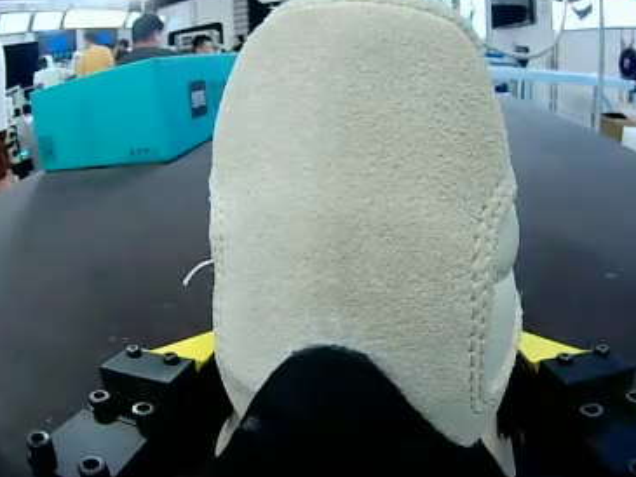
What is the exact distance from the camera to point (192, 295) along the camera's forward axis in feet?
0.642

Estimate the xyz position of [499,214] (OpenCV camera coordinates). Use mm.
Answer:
(30, -3, 57)

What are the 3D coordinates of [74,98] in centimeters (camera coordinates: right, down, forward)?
(-37.8, -19.2, 43.8)

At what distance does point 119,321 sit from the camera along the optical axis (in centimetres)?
17.5

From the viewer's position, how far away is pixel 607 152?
36.2 centimetres

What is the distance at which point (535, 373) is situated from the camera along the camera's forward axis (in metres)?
0.074

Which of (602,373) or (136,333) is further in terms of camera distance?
(136,333)

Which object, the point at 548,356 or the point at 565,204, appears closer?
the point at 548,356

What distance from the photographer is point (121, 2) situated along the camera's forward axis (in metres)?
4.991

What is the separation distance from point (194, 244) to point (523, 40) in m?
5.560

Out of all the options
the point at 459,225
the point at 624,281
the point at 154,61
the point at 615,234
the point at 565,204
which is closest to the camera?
the point at 459,225

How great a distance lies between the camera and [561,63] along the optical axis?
3.438 meters

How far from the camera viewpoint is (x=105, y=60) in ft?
9.362

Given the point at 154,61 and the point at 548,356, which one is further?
the point at 154,61

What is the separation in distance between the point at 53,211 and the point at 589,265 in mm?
484

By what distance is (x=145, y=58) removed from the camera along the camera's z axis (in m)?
1.599

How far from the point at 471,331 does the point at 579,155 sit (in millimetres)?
437

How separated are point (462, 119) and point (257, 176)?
0.117ft

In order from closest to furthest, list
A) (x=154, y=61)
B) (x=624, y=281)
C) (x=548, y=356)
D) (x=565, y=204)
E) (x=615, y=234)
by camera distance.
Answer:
1. (x=548, y=356)
2. (x=624, y=281)
3. (x=615, y=234)
4. (x=565, y=204)
5. (x=154, y=61)

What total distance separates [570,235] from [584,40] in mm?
4447

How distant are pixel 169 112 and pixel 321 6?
1.512 feet

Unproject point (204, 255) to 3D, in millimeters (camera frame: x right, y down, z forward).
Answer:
(-75, 12, 236)

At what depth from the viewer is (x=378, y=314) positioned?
58 mm
